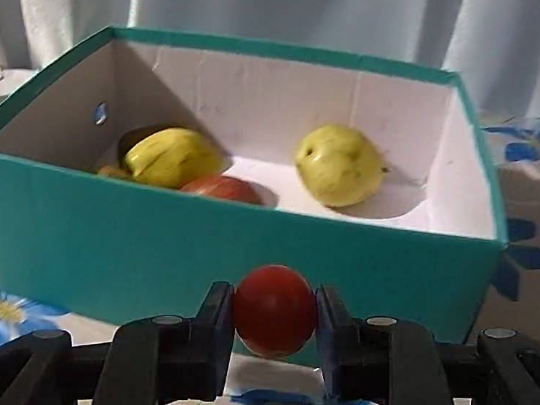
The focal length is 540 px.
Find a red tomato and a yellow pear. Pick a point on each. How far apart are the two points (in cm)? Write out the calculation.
Red tomato: at (274, 306), depth: about 13.0 cm
Yellow pear: at (338, 164), depth: about 39.2 cm
Difference across the image: about 6.0 cm
Depth difference = 39.2 - 13.0 = 26.2 cm
Distance = sqrt(difference across the image^2 + depth difference^2) = sqrt(6.0^2 + 26.2^2) = 26.9 cm
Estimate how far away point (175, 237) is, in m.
0.255
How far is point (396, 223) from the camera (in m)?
0.410
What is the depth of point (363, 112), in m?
0.430
